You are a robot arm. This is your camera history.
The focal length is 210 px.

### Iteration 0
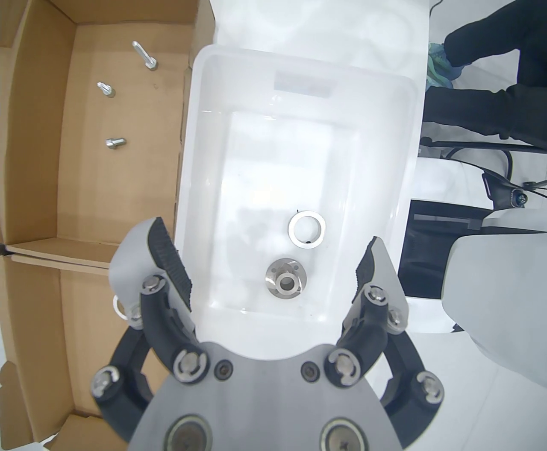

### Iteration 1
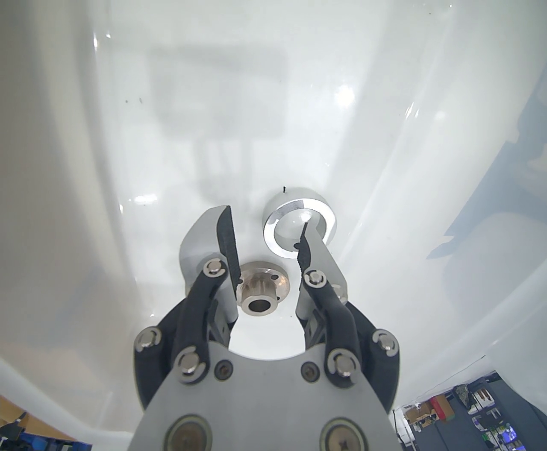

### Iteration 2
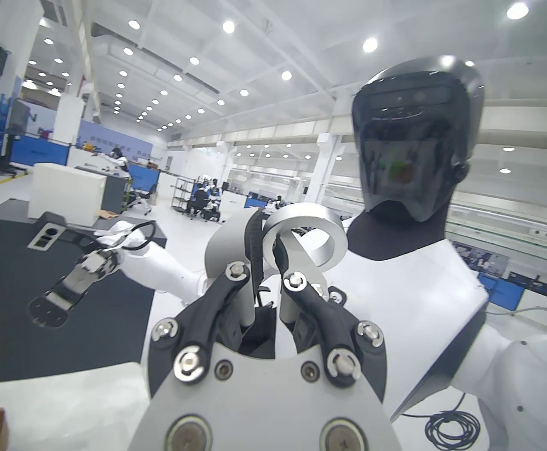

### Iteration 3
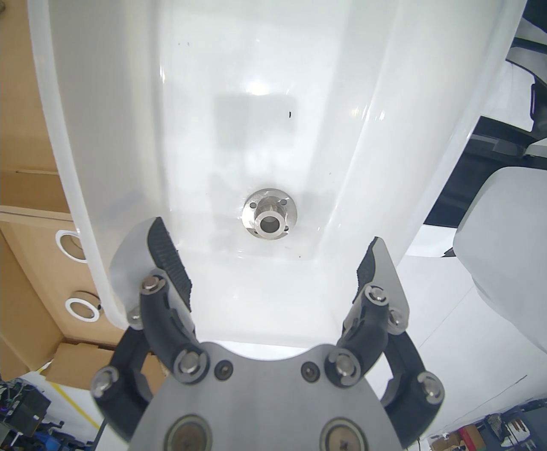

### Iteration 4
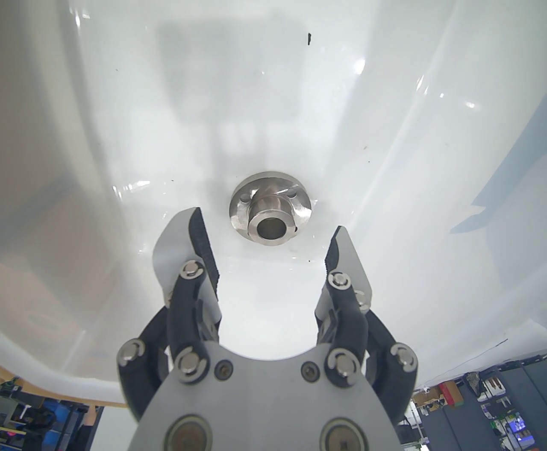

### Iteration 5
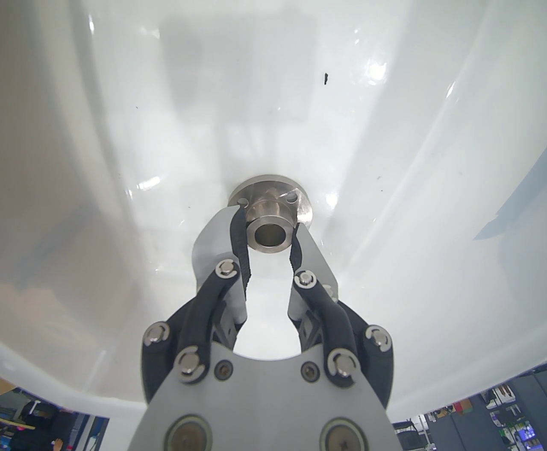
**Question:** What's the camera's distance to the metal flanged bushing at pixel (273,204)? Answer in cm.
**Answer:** I'd estimate 12.0 cm.

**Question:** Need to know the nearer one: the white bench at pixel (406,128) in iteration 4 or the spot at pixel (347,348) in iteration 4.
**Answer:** The spot at pixel (347,348) in iteration 4 is in front.

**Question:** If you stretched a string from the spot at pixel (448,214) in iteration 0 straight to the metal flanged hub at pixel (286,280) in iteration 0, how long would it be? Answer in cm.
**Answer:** They're about 71.5 cm apart.

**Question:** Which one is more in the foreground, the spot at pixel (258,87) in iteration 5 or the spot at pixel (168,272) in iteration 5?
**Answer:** The spot at pixel (258,87) in iteration 5 sits closer.

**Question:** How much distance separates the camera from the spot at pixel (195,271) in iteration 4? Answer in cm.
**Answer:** It's roughly 8.7 cm from the lens.

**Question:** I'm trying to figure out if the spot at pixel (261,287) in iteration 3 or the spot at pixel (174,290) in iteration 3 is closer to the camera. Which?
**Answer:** Closer: the spot at pixel (174,290) in iteration 3

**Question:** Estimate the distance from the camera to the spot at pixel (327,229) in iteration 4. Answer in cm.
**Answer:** That's 16.1 cm.

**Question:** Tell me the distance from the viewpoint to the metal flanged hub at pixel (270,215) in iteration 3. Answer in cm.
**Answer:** Its depth is about 18.9 cm.

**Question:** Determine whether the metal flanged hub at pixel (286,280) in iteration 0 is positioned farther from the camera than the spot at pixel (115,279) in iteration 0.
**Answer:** yes

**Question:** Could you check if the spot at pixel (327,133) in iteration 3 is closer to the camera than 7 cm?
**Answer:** no

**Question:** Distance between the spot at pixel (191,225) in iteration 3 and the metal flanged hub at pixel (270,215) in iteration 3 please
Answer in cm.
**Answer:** Somewhere around 9.2 cm.

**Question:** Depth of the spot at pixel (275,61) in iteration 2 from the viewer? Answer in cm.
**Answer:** Around 487.6 cm.

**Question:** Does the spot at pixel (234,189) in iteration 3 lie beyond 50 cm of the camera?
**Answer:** no

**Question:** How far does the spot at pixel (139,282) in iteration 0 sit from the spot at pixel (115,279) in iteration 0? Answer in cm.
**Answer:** About 0.9 cm.

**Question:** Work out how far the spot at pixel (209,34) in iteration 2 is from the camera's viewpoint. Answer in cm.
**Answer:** Depth: 454.4 cm.

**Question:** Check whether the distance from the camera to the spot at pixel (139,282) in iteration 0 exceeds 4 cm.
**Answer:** yes

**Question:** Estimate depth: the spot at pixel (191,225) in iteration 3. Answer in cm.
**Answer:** Maybe 22.2 cm.

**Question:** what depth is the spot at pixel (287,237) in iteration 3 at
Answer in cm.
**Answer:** Roughly 22.9 cm from the viewpoint.

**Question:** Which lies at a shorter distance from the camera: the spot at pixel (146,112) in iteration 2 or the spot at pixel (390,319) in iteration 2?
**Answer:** I'd say the spot at pixel (390,319) in iteration 2.

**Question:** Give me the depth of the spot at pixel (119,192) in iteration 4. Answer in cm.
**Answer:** About 13.3 cm from the camera.

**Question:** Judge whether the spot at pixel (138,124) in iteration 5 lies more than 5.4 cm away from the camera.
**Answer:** yes

